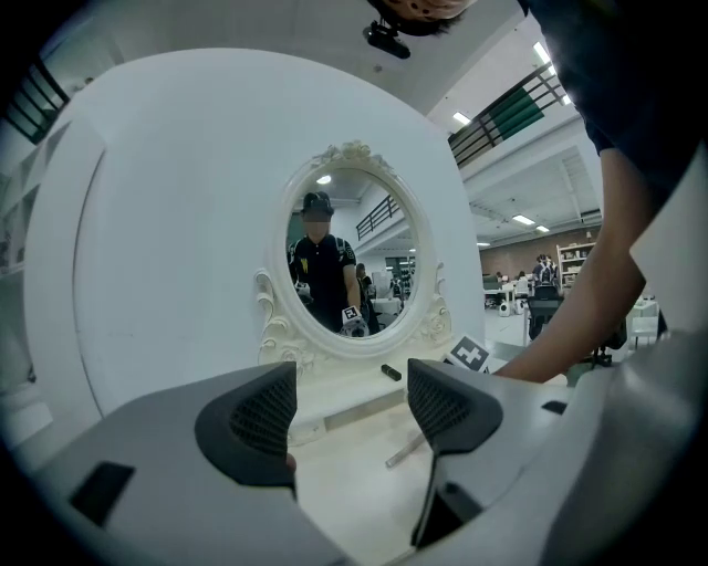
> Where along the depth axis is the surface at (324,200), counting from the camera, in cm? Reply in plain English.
Seen from the camera, the surface at (324,200) lies at a depth of 51.8cm.
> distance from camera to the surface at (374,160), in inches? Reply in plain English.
The depth of the surface at (374,160) is 20.3in.
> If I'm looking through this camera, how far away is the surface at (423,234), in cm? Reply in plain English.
The surface at (423,234) lies at roughly 59.2cm from the camera.
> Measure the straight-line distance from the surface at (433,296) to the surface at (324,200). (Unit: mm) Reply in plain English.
The surface at (324,200) lies at a distance from the surface at (433,296) of about 506mm.
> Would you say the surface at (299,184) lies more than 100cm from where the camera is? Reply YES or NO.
NO.
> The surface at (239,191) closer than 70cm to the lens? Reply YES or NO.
YES.
